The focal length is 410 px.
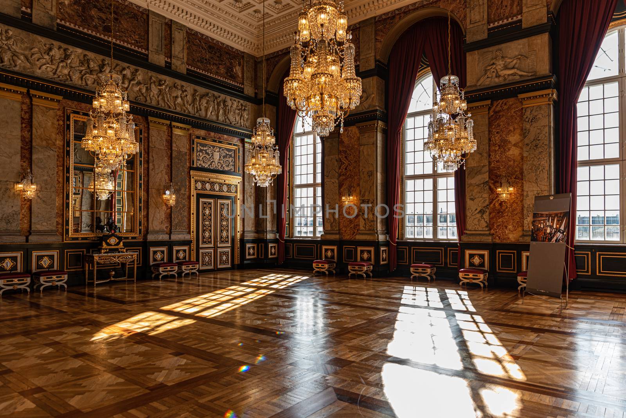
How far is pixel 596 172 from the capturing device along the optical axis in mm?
8688

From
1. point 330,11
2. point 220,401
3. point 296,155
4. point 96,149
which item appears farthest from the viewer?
point 296,155

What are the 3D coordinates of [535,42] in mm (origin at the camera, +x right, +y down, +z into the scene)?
(4764, -3560, 8672)

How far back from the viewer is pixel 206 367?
3.73 metres

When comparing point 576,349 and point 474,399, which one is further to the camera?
point 576,349

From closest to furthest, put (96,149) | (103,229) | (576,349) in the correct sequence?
(576,349), (96,149), (103,229)

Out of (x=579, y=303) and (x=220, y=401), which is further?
(x=579, y=303)

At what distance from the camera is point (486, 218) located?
9.14 metres

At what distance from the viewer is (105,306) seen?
667 cm

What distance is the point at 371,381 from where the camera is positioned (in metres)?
3.37

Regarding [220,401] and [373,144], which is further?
[373,144]

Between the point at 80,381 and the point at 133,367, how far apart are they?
451mm

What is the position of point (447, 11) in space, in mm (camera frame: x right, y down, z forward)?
(3269, -4777, 9836)

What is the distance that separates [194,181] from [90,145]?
13.8 ft

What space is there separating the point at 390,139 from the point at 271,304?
6160 millimetres

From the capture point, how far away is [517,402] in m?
2.99

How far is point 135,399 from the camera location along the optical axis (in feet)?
9.90

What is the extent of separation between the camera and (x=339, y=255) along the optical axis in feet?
37.5

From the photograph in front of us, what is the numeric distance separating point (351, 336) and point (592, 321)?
345 centimetres

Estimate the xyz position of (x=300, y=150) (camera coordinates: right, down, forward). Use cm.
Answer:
(-42, -194, 1345)

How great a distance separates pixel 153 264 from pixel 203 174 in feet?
9.66

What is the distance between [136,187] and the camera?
10.2m

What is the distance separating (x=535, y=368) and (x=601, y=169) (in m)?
6.83
